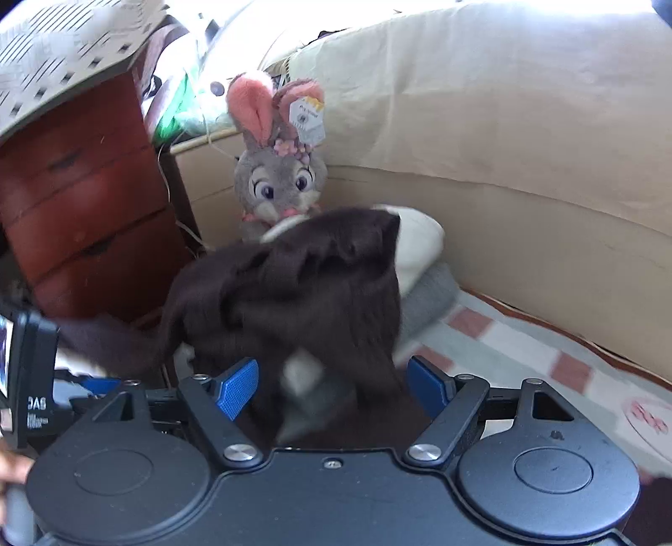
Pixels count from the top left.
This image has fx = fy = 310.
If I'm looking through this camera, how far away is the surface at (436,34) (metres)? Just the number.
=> 0.394
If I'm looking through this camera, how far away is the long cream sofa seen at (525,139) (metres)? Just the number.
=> 0.373
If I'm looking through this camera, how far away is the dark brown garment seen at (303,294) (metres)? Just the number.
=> 0.327
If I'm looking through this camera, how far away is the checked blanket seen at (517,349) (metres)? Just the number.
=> 0.391
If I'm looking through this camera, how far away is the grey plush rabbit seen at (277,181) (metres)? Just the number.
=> 0.628
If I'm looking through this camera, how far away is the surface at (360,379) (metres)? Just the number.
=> 0.328
